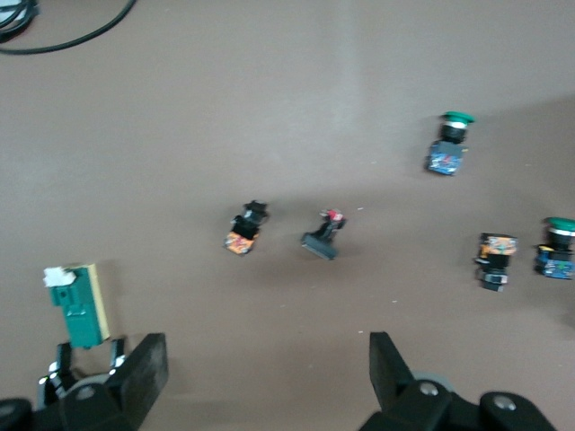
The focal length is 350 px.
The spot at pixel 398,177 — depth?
19 inches

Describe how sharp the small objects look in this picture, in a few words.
Somewhat blurry

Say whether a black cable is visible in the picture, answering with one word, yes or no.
Yes

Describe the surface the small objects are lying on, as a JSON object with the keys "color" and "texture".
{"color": "greyish beige", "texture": "smooth"}

